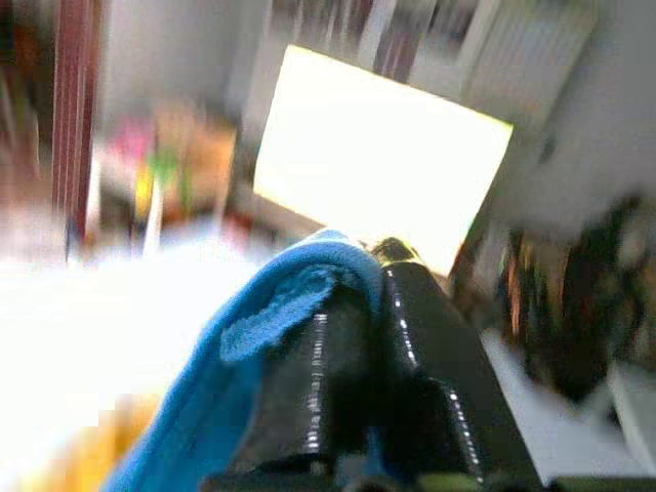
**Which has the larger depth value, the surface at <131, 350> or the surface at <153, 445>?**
the surface at <131, 350>

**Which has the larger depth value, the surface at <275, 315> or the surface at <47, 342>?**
the surface at <47, 342>

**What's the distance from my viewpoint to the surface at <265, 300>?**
7.0 cm

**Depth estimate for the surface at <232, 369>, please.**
6.8 cm

